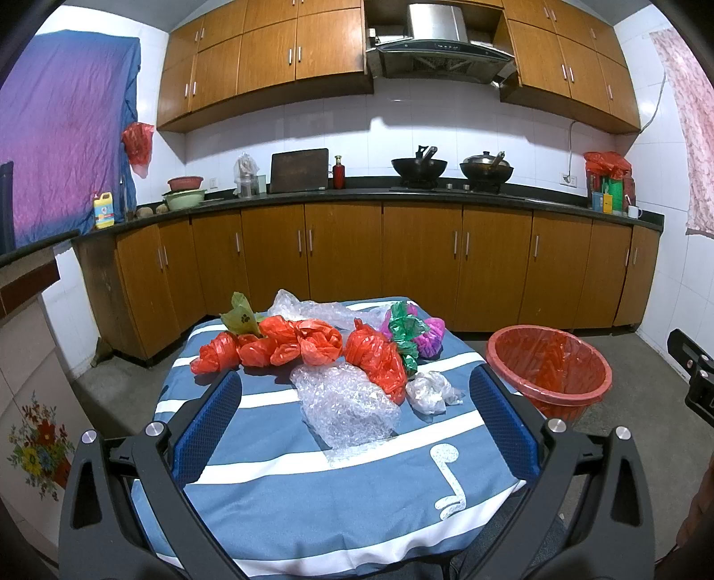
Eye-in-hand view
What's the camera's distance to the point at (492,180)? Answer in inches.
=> 51.2 inches
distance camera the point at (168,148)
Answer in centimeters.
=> 163.1 centimeters
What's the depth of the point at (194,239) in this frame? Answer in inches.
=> 57.5 inches
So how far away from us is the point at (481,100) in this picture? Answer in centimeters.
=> 140.5 centimeters
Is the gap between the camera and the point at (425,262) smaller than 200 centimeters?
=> Yep
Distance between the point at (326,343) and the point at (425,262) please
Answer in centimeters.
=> 101.3 centimeters
